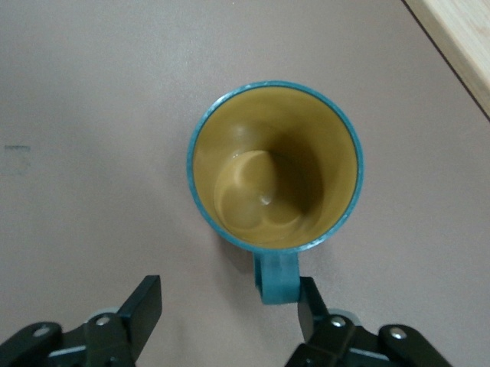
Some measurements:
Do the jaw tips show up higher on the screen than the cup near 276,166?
no
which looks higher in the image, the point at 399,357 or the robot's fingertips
the robot's fingertips
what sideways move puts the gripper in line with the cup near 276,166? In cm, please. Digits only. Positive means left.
-3.3
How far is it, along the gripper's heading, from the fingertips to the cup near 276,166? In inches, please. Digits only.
2.8
